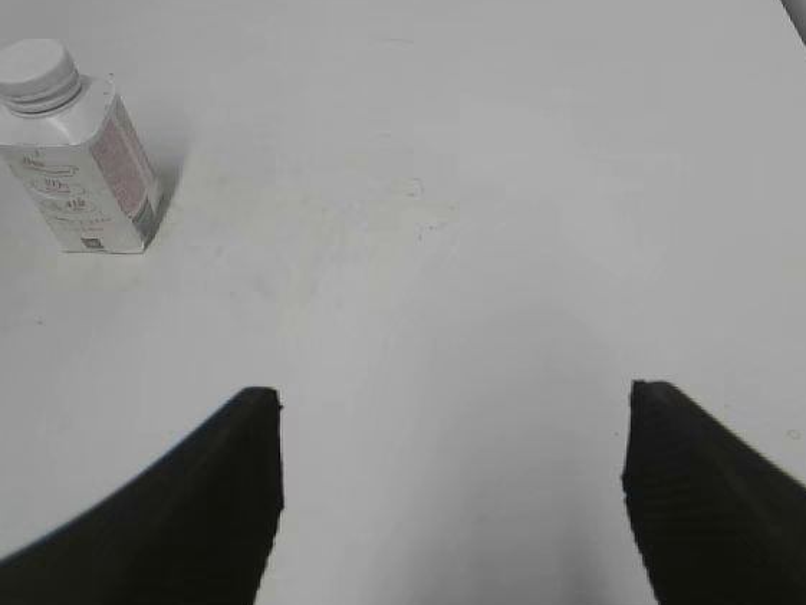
Question: If I slice the image with a vertical cut through the gripper, which piece, right or left, would contain the cap at 39,78?
(A) left
(B) right
Answer: (A) left

Question: Suppose another picture is butted against this photo's left edge. Is the cap at 39,78 nearer that shared border than the opposite edge?
(A) no
(B) yes
Answer: (B) yes

